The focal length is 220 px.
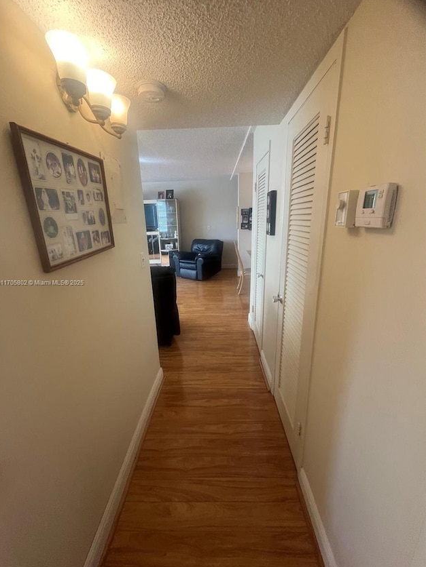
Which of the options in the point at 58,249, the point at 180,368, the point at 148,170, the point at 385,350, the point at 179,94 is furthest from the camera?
the point at 148,170

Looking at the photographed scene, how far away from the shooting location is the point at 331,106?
878 mm

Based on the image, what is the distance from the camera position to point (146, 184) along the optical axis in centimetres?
619

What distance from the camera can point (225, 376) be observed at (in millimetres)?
2221

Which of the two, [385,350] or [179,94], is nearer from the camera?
[385,350]

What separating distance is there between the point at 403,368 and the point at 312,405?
0.69 meters

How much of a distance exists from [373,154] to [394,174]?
13 centimetres

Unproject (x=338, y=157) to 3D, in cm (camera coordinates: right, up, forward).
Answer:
(48, 49, 85)

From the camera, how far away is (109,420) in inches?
46.1

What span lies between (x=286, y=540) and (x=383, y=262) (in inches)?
56.0

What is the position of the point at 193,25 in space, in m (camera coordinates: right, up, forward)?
(-0.07, 0.89, 0.76)

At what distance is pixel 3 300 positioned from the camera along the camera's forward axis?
2.01 ft

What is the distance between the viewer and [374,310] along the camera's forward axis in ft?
2.15

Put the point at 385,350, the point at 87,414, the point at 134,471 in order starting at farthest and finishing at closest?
the point at 134,471 → the point at 87,414 → the point at 385,350

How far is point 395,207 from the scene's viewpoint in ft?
1.85

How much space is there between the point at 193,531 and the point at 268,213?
2.11 m

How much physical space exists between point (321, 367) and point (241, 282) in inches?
139

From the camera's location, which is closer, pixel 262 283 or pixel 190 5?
pixel 190 5

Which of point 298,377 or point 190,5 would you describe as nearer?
point 190,5

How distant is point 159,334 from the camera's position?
2.80 m

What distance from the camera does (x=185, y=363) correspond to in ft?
8.06

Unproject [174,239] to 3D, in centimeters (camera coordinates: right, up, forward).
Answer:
(-110, 126, 617)

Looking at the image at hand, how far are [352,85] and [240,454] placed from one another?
2011mm
